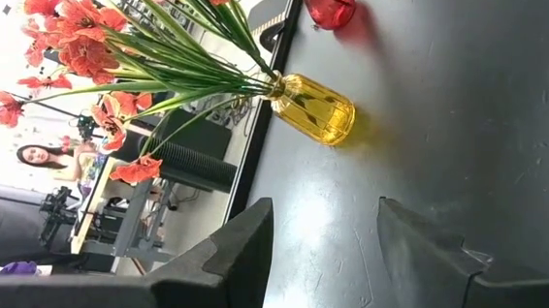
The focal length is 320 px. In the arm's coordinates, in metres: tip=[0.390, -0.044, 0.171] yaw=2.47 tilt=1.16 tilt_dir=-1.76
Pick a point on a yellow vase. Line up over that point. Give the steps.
Yellow vase: pixel (308, 105)
Going straight down, the gripper lands at: (506, 286)
Gap right in the image ≈ -0.114 m
Gap up in the image ≈ 0.201 m
Image right, in the arm's axes = (cos(yaw), sin(yaw)) = (cos(2.47), sin(2.47)) = (-0.783, 0.622)
Image up, in the arm's axes = (-sin(yaw), cos(yaw)) = (-0.622, -0.783)
Move = gap right × image right + gap up × image up = -0.114 × (-0.783, 0.622) + 0.201 × (-0.622, -0.783) = (-0.036, -0.228) m
Goal = tip + move = (0.390, -0.044) + (-0.036, -0.228) = (0.354, -0.272) m
Distance to move = √((-0.036)² + (-0.228)²) = 0.231 m
Lined up to begin with (within 0.02 m)? 0.231 ≥ 0.02, so no
